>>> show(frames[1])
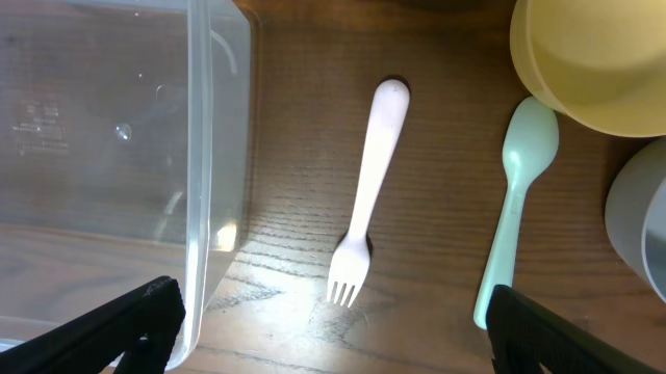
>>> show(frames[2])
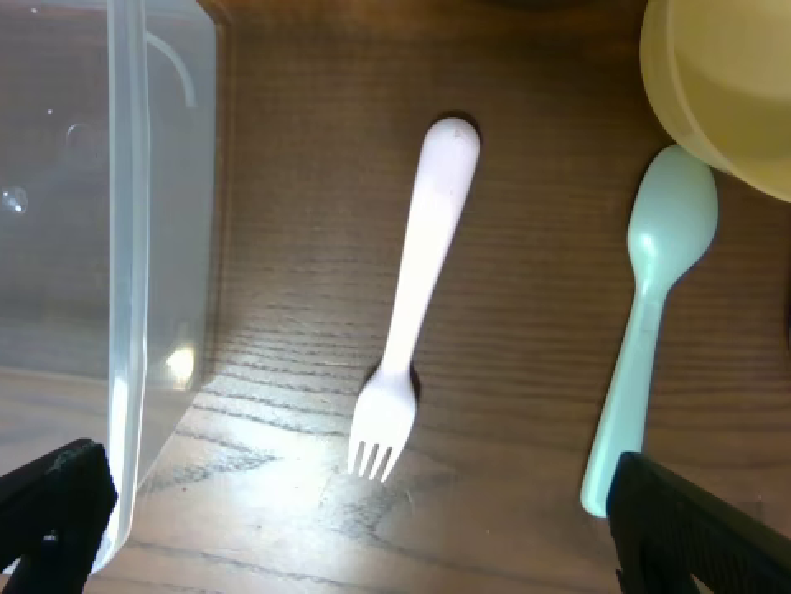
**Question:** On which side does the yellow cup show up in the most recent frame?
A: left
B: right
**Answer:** B

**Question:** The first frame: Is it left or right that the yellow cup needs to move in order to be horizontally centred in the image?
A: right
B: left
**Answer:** B

